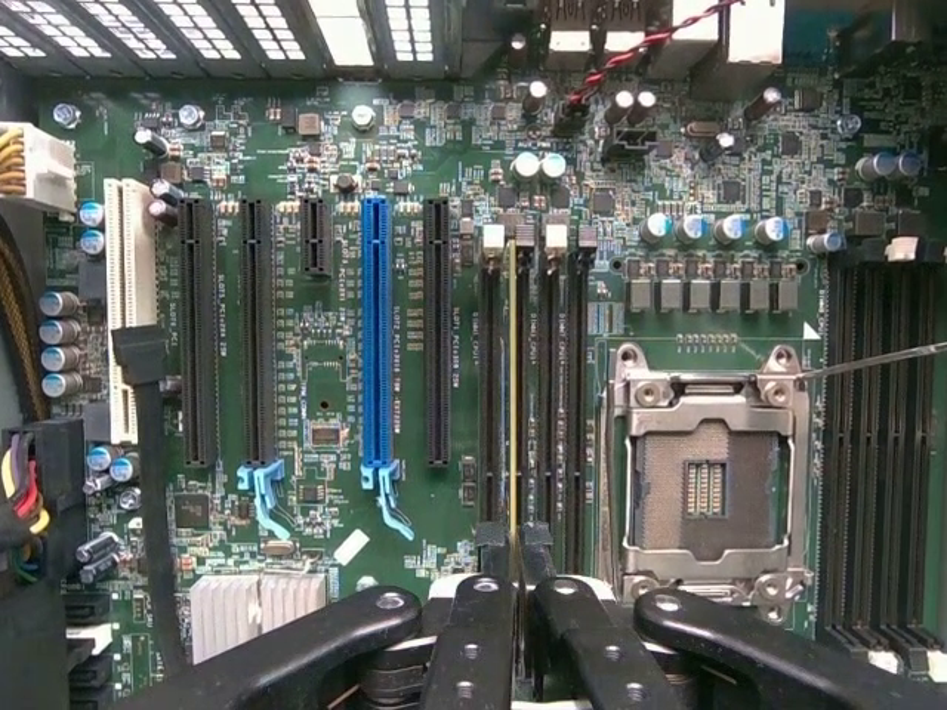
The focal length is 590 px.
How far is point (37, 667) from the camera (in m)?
0.172
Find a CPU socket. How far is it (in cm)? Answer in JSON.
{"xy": [712, 443], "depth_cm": 20.8}
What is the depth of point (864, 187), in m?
0.209
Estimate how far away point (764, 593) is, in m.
0.207
